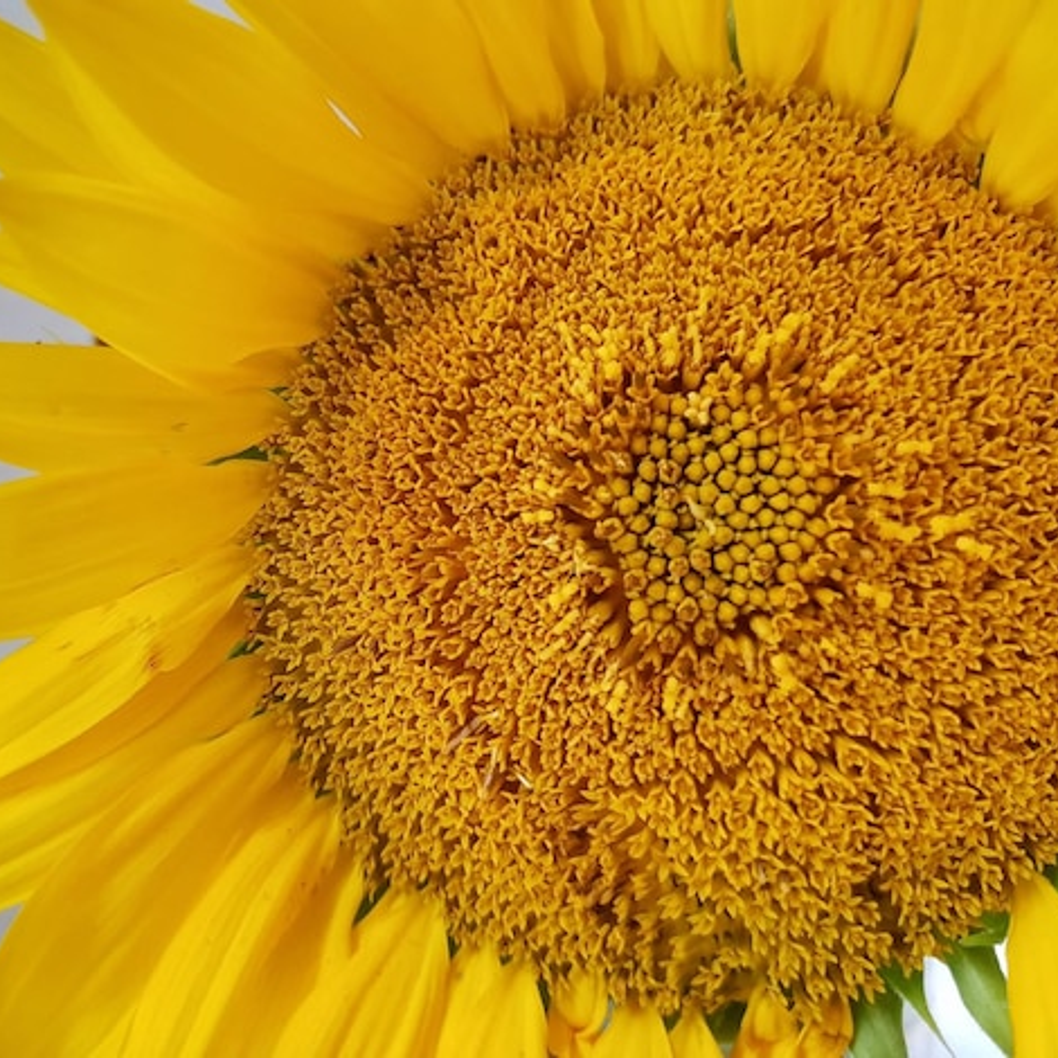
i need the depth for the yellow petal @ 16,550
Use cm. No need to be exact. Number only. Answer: 30
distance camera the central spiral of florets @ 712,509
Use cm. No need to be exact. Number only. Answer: 28
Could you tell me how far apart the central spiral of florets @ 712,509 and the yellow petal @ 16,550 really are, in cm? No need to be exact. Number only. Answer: 9
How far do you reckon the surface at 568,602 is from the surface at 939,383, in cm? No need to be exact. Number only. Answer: 5
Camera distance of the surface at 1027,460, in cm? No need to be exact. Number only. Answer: 28
